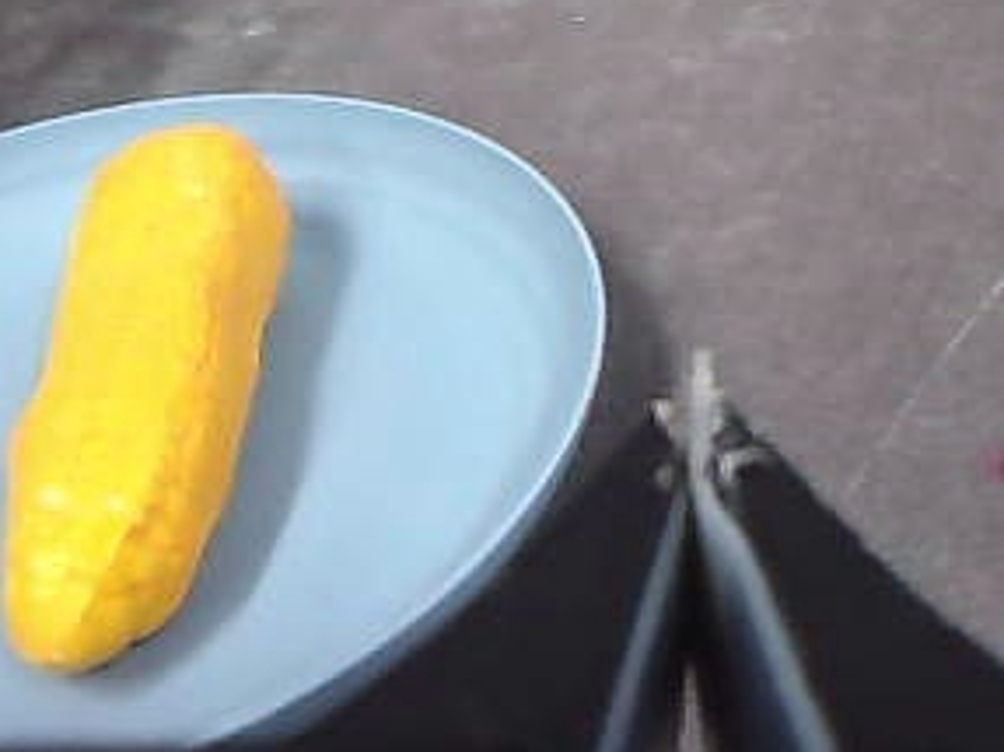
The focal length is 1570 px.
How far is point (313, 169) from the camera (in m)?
0.38
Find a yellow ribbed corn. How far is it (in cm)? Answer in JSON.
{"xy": [134, 417], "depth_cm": 27.4}
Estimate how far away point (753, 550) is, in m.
0.10
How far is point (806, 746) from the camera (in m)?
0.08
